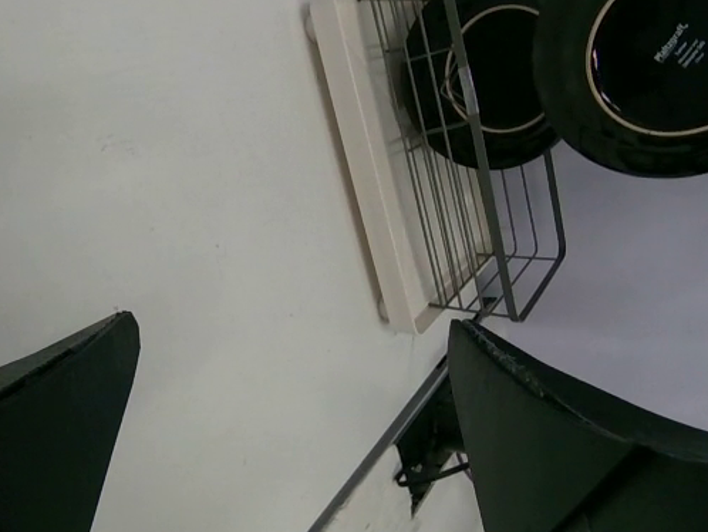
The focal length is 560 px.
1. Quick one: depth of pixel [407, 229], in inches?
Close to 25.6 inches.
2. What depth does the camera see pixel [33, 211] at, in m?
Roughly 0.326 meters.
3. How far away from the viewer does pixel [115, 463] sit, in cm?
It's roughly 36.3 centimeters from the lens.
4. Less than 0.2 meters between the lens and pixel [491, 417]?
yes
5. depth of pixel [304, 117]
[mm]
About 556 millimeters.
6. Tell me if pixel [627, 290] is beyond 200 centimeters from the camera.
no
